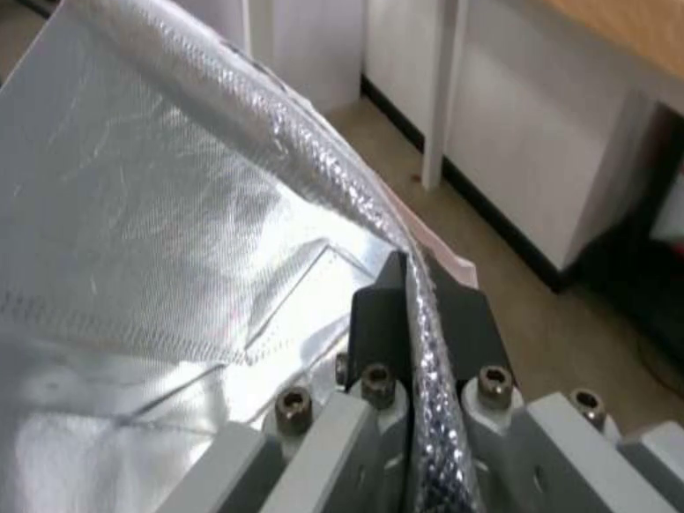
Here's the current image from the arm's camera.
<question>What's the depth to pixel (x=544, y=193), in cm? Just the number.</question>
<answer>101.7</answer>
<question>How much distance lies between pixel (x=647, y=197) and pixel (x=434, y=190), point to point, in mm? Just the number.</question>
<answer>558</answer>
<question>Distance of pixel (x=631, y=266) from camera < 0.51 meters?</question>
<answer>No</answer>
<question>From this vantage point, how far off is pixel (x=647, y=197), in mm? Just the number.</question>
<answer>915</answer>
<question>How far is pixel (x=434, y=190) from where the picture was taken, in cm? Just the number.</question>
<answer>129.2</answer>
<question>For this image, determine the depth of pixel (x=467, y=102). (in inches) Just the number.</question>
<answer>45.7</answer>
